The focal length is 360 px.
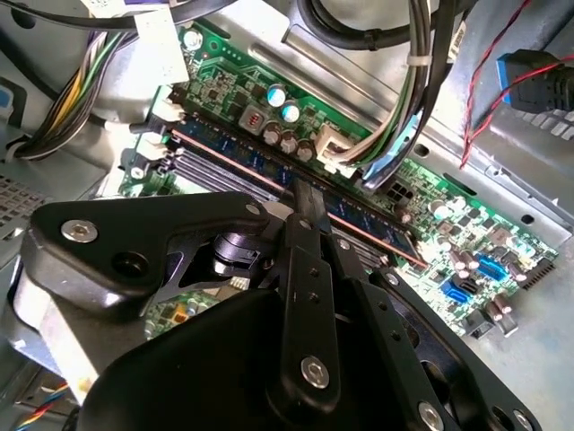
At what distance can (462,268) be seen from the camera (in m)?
0.207

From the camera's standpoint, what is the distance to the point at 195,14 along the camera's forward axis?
0.126 metres

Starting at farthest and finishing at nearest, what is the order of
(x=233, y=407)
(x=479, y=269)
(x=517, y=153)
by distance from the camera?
1. (x=479, y=269)
2. (x=517, y=153)
3. (x=233, y=407)

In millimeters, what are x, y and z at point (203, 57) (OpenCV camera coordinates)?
(-37, -71, 159)

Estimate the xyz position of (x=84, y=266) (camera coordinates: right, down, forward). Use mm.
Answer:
(-36, 9, 64)

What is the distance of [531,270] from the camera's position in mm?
218

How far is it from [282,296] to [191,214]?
0.109ft

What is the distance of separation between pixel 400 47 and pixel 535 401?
0.205 m

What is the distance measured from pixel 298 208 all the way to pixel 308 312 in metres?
0.066

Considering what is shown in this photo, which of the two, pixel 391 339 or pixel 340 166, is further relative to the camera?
pixel 340 166

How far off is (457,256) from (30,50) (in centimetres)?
24.8

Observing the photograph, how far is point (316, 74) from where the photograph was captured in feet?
0.561

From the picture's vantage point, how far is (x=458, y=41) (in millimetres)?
149

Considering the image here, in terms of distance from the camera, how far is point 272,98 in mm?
159

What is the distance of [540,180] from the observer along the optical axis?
138 millimetres

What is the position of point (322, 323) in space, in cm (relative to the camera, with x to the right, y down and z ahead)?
(0.8, 2.3, 7.5)

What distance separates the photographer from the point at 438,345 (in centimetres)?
9.7

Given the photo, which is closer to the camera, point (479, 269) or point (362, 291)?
point (362, 291)

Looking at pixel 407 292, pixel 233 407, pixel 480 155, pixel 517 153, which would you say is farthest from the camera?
pixel 480 155

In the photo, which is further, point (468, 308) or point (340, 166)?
point (468, 308)

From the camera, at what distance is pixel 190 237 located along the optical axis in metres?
0.091

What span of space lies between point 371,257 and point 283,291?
0.438ft

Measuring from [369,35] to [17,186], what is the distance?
0.539ft
